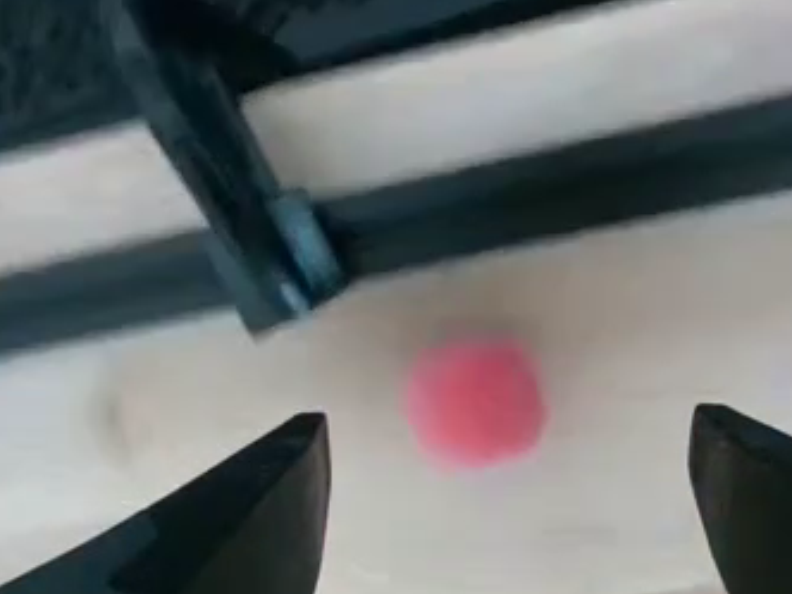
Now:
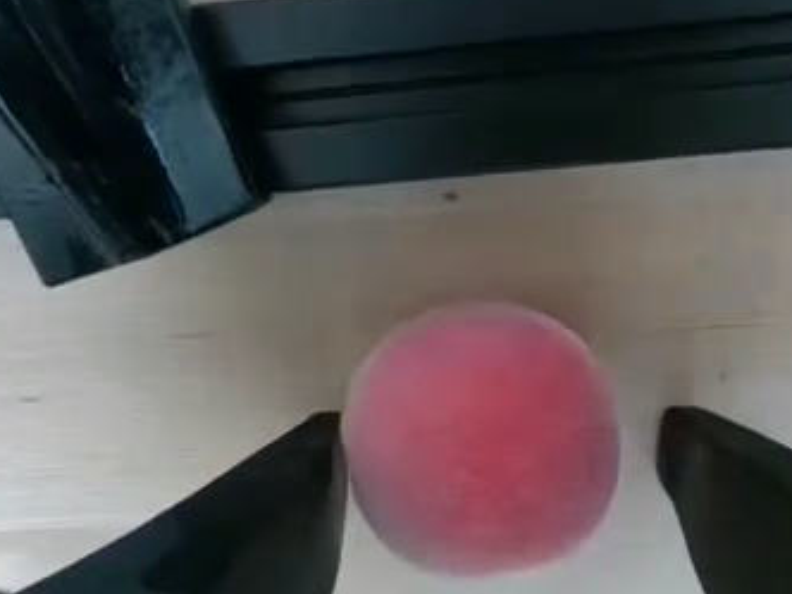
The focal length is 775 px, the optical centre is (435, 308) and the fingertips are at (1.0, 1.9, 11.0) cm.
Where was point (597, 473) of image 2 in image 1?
[535, 394]
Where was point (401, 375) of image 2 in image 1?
[424, 371]
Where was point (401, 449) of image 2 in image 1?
[426, 405]
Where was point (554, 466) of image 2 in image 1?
[511, 402]
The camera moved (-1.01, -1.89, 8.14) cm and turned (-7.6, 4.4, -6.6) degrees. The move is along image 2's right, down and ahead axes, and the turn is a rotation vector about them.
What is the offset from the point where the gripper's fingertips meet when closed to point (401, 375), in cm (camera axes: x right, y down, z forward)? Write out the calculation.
In image 1: (424, 371)
Lens distortion: small
With the camera's turn undone = (424, 371) rotated by (7.6, -4.4, 6.6) degrees = (363, 263)
Parallax in y = 263 - 375 = -112 px
Pixels from centre = 263 - 308 = -45 px
Depth = (focal length * move down - pixels from centre * move ahead) / parallax = (775 * (-1.89) - (-45) * 8.14) / (-112) = (-1464.75 - (-366.3)) / (-112) = -1098.45 / (-112) = 9.8 cm
Right of the camera = (x - centre x) * depth / focal length = (401 - 435) * 9.8 / 775 = -0.4 cm
Down from the camera = (y - centre y) * depth / focal length = (375 - 308) * 9.8 / 775 = 0.8 cm
Offset = (right, down, depth) - fingertips = (-0.4, 0.8, 9.8) - (1.0, 1.9, 11.0) = (-1.4, -1.1, -1.2) cm
If I closed now, would that point be between the fingertips? maybe
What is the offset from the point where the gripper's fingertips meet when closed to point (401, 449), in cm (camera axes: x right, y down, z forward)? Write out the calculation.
In image 1: (426, 405)
Lens distortion: small
With the camera's turn undone = (426, 405) rotated by (7.6, -4.4, 6.6) degrees = (361, 297)
Parallax in y = 297 - 449 = -152 px
Pixels from centre = 297 - 308 = -11 px
Depth = (focal length * move down - pixels from centre * move ahead) / parallax = (775 * (-1.89) - (-11) * 8.14) / (-152) = (-1464.75 - (-89.54)) / (-152) = -1375.21 / (-152) = 9.0 cm
Right of the camera = (x - centre x) * depth / focal length = (401 - 435) * 9.0 / 775 = -0.4 cm
Down from the camera = (y - centre y) * depth / focal length = (449 - 308) * 9.0 / 775 = 1.6 cm
Offset = (right, down, depth) - fingertips = (-0.4, 1.6, 9.0) - (1.0, 1.9, 11.0) = (-1.4, -0.3, -2.0) cm
If I closed now, would that point be between the fingertips? yes
